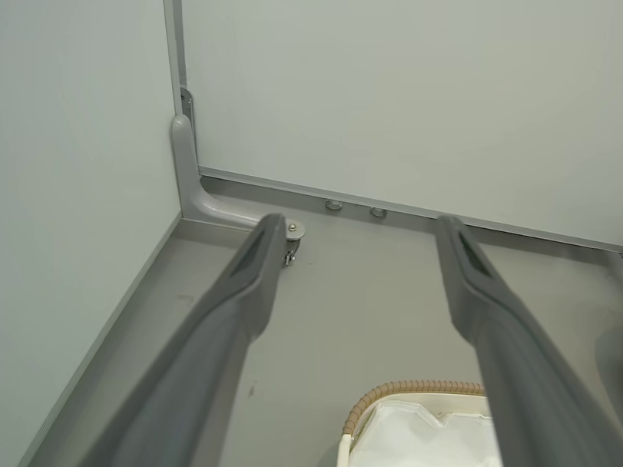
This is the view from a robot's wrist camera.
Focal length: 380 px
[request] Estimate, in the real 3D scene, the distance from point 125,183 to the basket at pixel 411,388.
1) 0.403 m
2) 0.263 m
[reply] 1)
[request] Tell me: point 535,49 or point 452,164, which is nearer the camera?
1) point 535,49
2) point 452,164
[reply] 1)
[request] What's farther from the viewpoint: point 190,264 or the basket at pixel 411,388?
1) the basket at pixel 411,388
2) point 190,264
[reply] 2)
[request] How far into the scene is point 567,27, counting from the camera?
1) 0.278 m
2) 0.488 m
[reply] 2)
